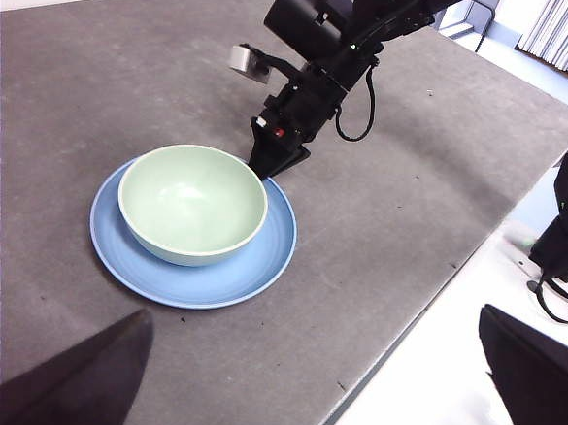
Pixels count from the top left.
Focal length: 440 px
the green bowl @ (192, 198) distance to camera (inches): 19.6
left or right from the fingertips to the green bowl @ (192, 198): left
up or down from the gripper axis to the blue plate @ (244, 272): down
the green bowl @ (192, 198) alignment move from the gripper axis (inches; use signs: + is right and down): -5.6, 3.5
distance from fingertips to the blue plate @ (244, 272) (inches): 13.5
